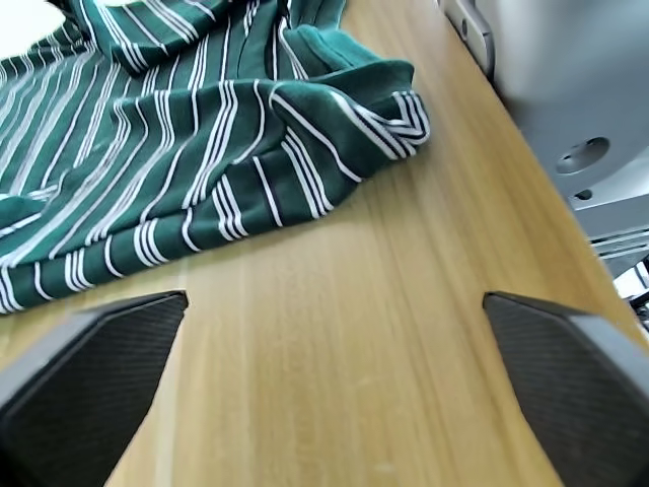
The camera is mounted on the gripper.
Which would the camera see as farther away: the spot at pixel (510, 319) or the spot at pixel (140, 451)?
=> The spot at pixel (140, 451)
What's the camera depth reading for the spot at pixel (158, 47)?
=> 25.0 centimeters
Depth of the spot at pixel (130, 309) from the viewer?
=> 7.0 centimeters
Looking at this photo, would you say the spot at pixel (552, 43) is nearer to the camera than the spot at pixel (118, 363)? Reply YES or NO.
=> NO
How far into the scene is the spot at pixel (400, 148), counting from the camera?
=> 13.7 centimeters
